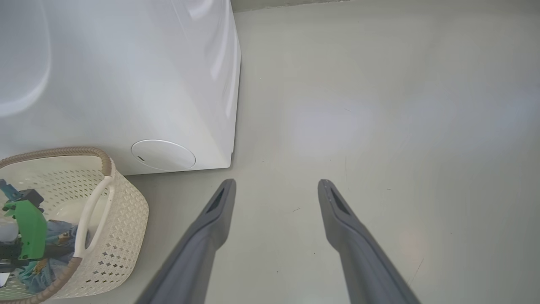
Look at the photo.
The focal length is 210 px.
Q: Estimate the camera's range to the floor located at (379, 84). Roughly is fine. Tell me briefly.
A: Somewhere near 0.52 metres.
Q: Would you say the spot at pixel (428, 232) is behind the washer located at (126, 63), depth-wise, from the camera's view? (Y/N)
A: Y
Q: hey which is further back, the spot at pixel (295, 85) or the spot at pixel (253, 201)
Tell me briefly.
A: The spot at pixel (295, 85) is more distant.
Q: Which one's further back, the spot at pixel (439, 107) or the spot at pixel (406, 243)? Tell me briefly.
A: Looks like the spot at pixel (439, 107).
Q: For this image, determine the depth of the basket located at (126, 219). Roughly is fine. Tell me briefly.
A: Its depth is about 0.32 metres.
